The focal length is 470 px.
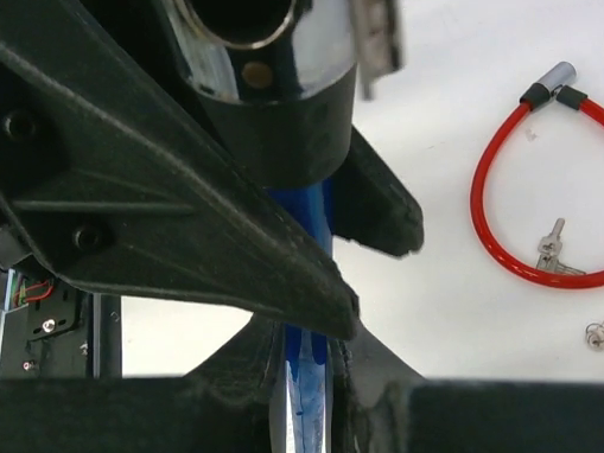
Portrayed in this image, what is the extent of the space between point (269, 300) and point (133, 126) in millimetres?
39

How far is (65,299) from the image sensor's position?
55.9 centimetres

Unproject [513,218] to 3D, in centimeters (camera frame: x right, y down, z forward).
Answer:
(20.7, -0.8, 44.9)

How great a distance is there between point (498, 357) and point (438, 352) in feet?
0.168

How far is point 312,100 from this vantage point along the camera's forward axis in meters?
0.081

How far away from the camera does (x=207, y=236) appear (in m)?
0.087

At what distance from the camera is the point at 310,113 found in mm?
83

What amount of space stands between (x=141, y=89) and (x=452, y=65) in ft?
1.796

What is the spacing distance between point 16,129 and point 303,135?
54 millimetres

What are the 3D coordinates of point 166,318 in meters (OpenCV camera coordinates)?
(-0.150, 0.102, 0.516)

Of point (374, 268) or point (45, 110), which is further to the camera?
point (374, 268)

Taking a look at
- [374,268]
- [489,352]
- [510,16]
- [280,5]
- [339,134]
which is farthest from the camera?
[510,16]

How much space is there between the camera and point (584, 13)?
0.535 m

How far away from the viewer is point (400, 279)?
1.495ft

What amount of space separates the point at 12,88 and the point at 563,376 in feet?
1.386

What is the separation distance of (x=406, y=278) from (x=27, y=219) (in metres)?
0.393

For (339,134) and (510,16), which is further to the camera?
(510,16)

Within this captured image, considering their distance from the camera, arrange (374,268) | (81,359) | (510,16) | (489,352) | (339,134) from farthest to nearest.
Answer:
(510,16)
(81,359)
(374,268)
(489,352)
(339,134)

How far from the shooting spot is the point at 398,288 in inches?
17.75

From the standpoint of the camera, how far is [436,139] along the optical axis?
51.8 centimetres

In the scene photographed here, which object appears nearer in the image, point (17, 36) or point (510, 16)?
point (17, 36)

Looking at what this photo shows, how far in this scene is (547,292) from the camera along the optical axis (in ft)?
1.339

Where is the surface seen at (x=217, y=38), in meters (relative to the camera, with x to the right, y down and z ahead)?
(-0.013, -0.029, 0.072)
